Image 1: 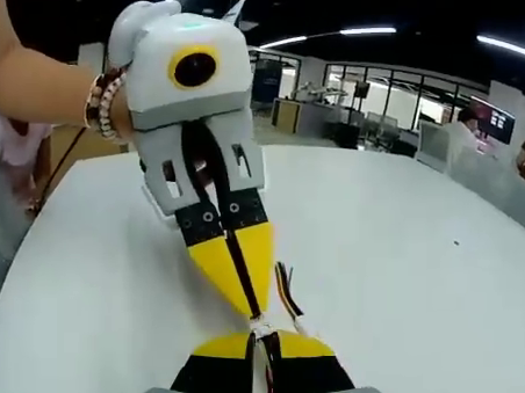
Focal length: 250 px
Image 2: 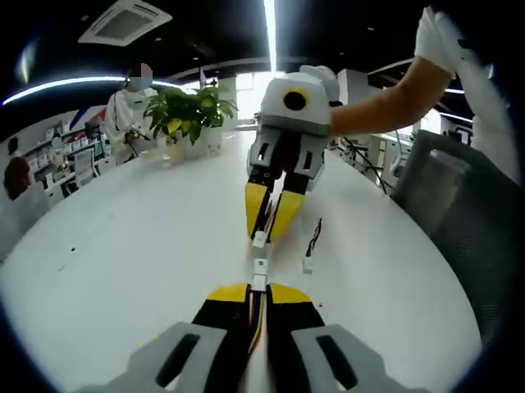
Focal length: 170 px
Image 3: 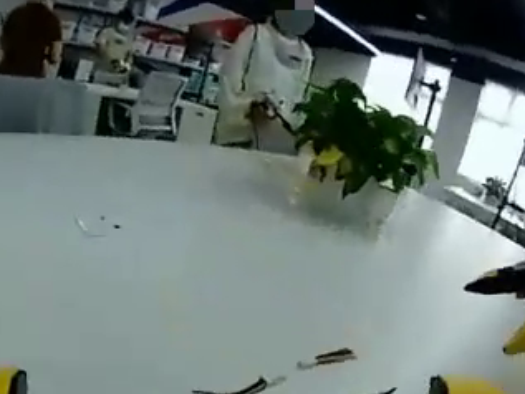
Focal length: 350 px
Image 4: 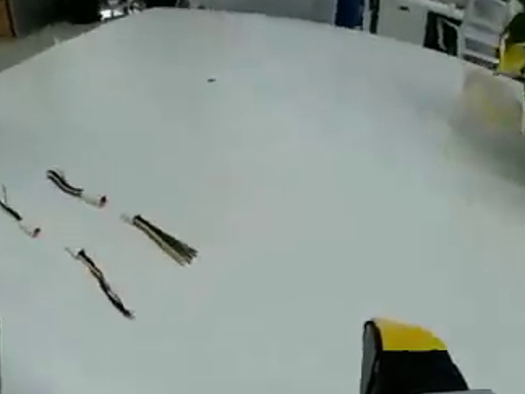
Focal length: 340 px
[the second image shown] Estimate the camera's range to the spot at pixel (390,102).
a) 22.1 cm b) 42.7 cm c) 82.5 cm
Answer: a
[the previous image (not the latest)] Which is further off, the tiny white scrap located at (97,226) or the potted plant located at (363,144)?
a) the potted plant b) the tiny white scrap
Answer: a
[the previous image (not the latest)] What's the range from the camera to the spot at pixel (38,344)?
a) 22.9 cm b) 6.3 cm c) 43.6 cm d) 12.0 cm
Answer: a
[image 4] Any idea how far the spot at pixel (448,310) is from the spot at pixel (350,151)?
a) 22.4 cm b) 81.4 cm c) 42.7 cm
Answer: a
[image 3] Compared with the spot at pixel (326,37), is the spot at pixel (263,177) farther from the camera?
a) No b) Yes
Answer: a
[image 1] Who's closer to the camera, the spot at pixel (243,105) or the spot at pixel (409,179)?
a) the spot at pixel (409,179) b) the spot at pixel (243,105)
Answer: b
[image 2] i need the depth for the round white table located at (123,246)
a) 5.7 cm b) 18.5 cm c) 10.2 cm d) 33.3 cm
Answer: b
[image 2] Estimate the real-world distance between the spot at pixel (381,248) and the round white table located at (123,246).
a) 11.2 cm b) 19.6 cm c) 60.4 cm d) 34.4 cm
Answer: d
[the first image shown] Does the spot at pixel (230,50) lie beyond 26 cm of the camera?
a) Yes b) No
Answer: b
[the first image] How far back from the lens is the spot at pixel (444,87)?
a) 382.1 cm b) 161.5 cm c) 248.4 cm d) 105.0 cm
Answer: a
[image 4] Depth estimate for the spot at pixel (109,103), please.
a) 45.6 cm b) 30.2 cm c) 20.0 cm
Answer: a
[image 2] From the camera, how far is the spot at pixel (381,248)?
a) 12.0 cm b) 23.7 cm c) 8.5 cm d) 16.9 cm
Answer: d
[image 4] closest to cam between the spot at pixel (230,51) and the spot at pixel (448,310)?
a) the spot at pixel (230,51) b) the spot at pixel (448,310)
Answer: b
